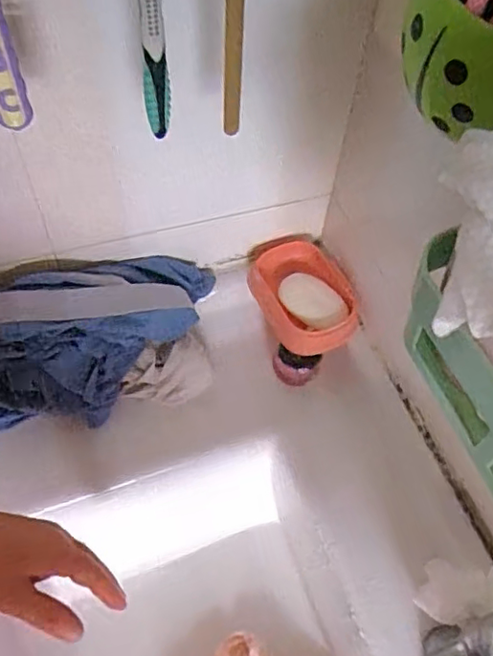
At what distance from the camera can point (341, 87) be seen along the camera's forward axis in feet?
1.707

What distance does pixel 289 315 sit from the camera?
0.609m

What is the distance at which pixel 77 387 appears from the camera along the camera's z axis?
0.572 m

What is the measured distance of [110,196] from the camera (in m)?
0.539

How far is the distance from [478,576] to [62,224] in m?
0.468

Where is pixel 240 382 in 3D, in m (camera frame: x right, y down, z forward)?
(-0.006, 0.057, 0.620)

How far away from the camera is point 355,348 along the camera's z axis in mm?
603

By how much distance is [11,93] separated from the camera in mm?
307

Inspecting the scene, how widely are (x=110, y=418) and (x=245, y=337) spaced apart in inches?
6.50

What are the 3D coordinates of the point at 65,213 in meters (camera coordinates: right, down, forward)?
(-0.168, -0.107, 0.536)

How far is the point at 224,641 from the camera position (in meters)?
0.590

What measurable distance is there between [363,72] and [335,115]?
50mm

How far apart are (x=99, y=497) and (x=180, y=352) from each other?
162 millimetres

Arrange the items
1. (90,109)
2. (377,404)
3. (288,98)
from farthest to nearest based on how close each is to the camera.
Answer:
(377,404), (288,98), (90,109)

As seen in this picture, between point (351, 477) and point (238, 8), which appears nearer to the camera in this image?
point (238, 8)

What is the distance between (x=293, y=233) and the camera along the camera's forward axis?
25.30 inches

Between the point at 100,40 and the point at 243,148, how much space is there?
178mm

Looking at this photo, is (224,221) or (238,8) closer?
(238,8)

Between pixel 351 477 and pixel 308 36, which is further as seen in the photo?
pixel 351 477

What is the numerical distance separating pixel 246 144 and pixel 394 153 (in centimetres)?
15.0

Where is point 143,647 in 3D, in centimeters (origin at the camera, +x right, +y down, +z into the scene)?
(-9.9, 30.7, 57.6)

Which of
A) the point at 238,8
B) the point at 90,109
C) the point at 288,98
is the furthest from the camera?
the point at 288,98

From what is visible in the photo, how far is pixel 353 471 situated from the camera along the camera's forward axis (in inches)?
22.72
